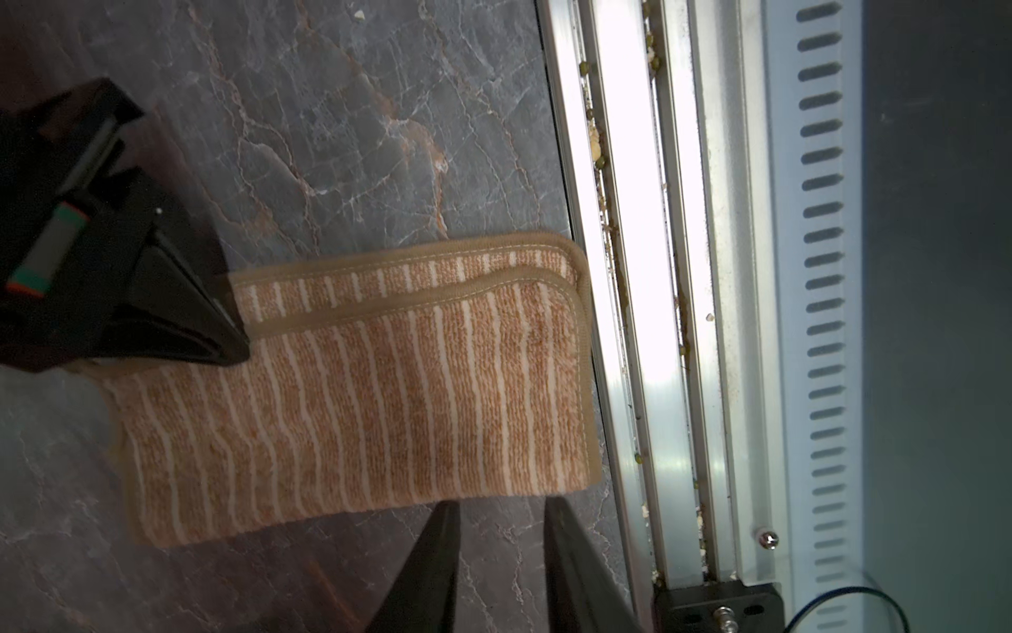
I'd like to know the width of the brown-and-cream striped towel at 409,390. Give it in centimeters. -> 13 centimeters.
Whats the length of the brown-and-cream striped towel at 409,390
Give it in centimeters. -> 26 centimeters.
